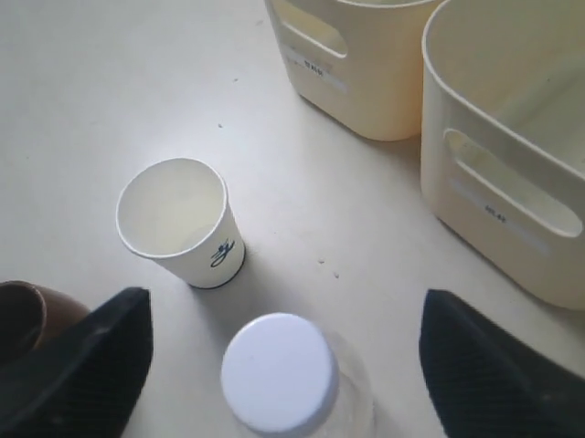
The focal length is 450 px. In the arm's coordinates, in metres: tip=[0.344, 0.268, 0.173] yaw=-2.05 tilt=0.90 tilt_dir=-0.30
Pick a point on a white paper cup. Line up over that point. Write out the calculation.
White paper cup: at (175, 223)
Going straight down, the gripper lands at: (312, 351)
Error right in the image ≈ -0.125 m
Error up in the image ≈ 0.128 m
Image right, in the arm's axes = (cos(yaw), sin(yaw)) = (cos(-2.05), sin(-2.05)) = (-0.461, -0.887)
Image up, in the arm's axes = (-sin(yaw), cos(yaw)) = (0.887, -0.461)
Move = error right * image right + error up * image up = -0.125 * (-0.461, -0.887) + 0.128 * (0.887, -0.461) = (0.171, 0.052) m
Goal = tip + move = (0.344, 0.268) + (0.171, 0.052) = (0.515, 0.320) m
Length of the move = sqrt(0.171^2 + 0.052^2) = 0.179 m
Lined up before the move (within 0.02 m)? 0.179 >= 0.02, so no
